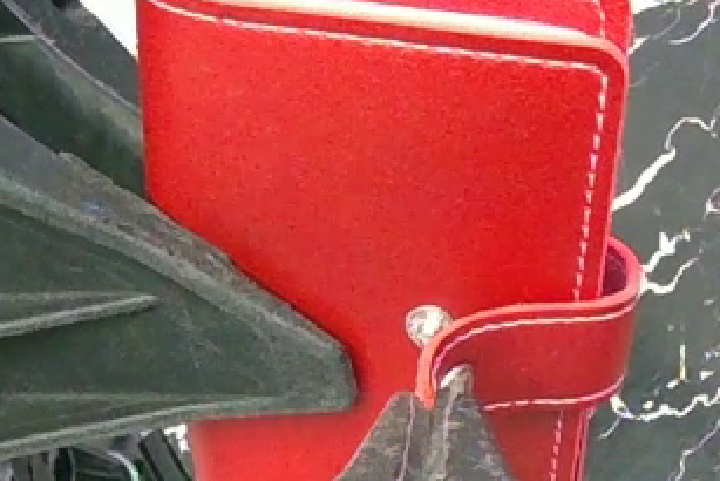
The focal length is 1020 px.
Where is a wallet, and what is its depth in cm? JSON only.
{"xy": [390, 95], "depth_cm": 14.4}
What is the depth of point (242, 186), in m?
0.156
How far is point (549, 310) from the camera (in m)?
0.153
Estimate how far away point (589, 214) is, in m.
0.146
